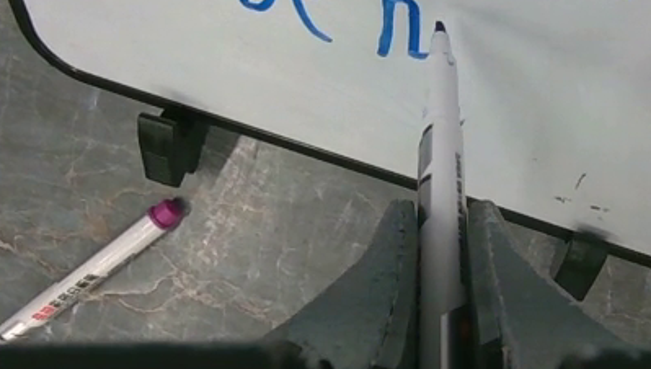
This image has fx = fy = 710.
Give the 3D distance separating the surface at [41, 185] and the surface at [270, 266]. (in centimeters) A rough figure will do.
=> 10 cm
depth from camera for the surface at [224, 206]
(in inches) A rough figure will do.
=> 11 in
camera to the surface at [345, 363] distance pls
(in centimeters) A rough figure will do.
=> 7 cm
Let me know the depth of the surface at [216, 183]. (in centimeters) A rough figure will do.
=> 29 cm
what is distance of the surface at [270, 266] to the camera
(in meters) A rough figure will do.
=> 0.29 m
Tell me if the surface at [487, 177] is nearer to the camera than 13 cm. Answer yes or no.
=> no
